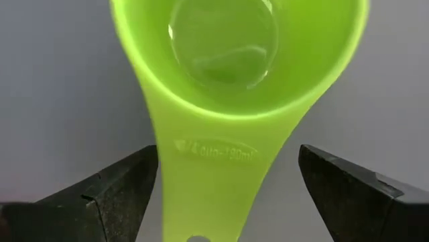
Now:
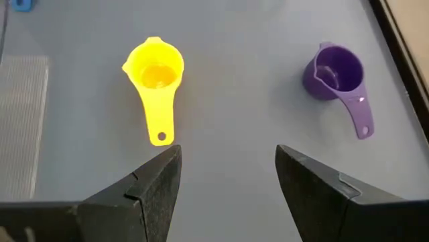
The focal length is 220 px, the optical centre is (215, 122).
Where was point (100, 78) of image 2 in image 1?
out of view
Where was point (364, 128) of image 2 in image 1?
out of view
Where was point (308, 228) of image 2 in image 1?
on the gripper
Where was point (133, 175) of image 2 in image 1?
on the gripper
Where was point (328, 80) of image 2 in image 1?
out of view
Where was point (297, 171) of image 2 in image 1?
on the gripper
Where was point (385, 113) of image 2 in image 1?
out of view
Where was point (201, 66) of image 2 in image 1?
out of view
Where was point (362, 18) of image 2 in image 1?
out of view
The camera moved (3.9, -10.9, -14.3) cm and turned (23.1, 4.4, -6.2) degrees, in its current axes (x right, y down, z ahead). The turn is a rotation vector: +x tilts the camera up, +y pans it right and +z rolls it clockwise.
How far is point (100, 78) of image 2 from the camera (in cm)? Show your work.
Match in image 1: out of view, so can't triangulate
Estimated depth ≈ 30.6 cm
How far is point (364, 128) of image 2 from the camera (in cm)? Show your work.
Match in image 1: out of view, so can't triangulate
Estimated depth ≈ 29.5 cm
